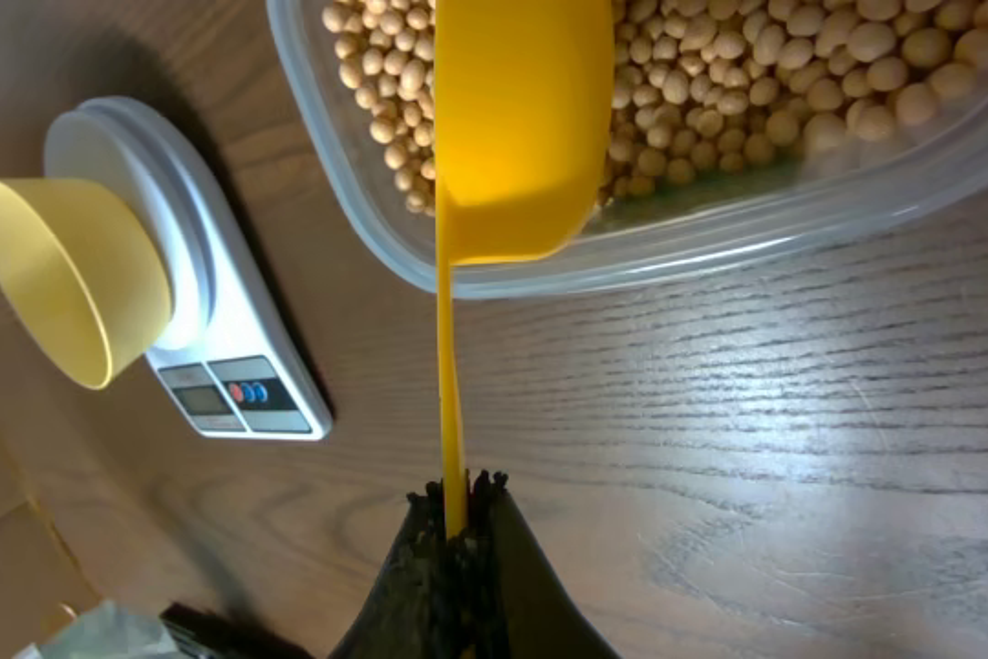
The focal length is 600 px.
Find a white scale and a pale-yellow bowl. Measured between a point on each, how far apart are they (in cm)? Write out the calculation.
White scale: at (224, 359), depth ≈ 35.6 cm
Pale-yellow bowl: at (74, 259), depth ≈ 27.1 cm
Gap in the image plane ≈ 6.3 cm
Depth gap = 35.6 − 27.1 = 8.5 cm
Straight-line distance = √(gap in the image plane² + depth gap²) = √(6.3² + 8.5²) = 10.6 cm
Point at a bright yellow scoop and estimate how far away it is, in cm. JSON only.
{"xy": [533, 209], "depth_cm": 10.7}
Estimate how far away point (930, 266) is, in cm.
15.9
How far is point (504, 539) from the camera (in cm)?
7.3
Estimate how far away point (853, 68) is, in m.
0.115
